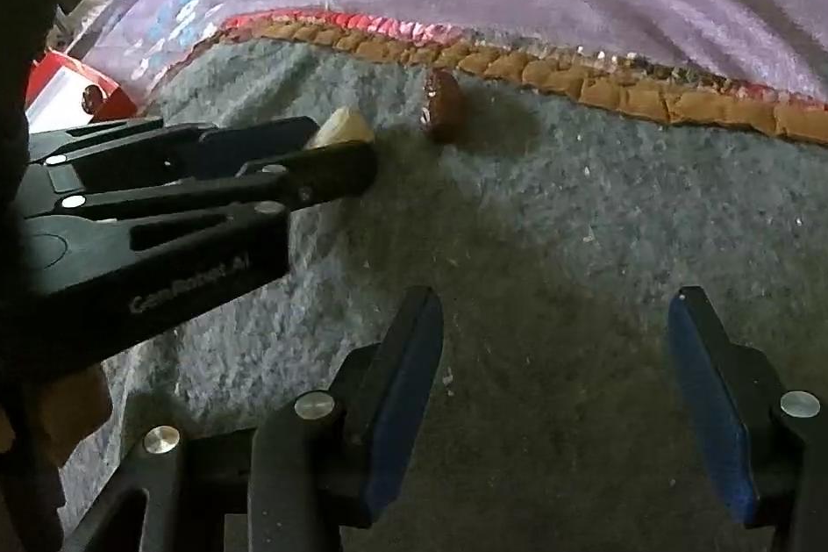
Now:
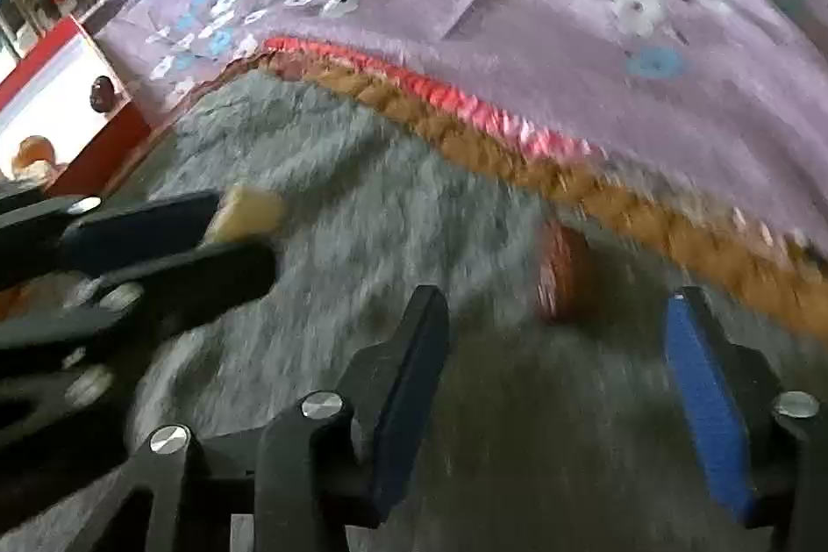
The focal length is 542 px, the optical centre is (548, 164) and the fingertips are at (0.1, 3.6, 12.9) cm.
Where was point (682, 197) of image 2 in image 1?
[533, 44]
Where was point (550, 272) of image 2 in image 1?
[428, 103]
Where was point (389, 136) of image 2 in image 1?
[318, 56]
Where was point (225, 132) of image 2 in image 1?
[197, 91]
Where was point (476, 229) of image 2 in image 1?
[383, 99]
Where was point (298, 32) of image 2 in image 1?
[248, 9]
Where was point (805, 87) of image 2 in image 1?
out of view
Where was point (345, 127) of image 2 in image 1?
[286, 59]
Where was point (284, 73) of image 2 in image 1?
[239, 38]
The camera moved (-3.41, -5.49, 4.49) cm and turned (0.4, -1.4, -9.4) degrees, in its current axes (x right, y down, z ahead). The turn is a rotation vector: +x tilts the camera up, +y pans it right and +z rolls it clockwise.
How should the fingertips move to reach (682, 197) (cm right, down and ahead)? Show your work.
Same point in image 1: (533, 44)
Lens distortion: small
Corrected for the turn = (533, 44) rotated by (-0.4, 1.4, 9.4) degrees = (566, 48)
Shift in y = 48 - 197 = -149 px
Pixels from centre = 48 - 164 = -116 px
Depth = (focal length * move down - pixels from centre * move ahead) / shift = (542 * (-5.49) - (-116) * 4.49) / (-149) = (-2975.58 - (-520.84)) / (-149) = -2454.74 / (-149) = 16.5 cm
Right of the camera = (x - centre x) * depth / focal length = (682 - 548) * 16.5 / 542 = 4.1 cm
Down from the camera = (y - centre y) * depth / focal length = (197 - 164) * 16.5 / 542 = 1.0 cm
From the fingertips = (right, down, depth) - fingertips = (4.1, 1.0, 16.5) - (0.1, 3.6, 12.9) = (4.0, -2.6, 3.6) cm
Between the fingers? no
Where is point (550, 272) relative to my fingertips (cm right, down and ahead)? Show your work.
Same point in image 1: (428, 103)
Lens distortion: small
Corrected for the turn = (428, 103) rotated by (-0.4, 1.4, 9.4) degrees = (453, 90)
Shift in y = 90 - 272 = -182 px
Pixels from centre = 90 - 164 = -74 px
Depth = (focal length * move down - pixels from centre * move ahead) / shift = (542 * (-5.49) - (-74) * 4.49) / (-182) = (-2975.58 - (-332.26)) / (-182) = -2643.32 / (-182) = 14.5 cm
Right of the camera = (x - centre x) * depth / focal length = (550 - 548) * 14.5 / 542 = 0.1 cm
Down from the camera = (y - centre y) * depth / focal length = (272 - 164) * 14.5 / 542 = 2.9 cm
From the fingertips = (right, down, depth) - fingertips = (0.1, 2.9, 14.5) - (0.1, 3.6, 12.9) = (0.0, -0.7, 1.6) cm
Between the fingers? no
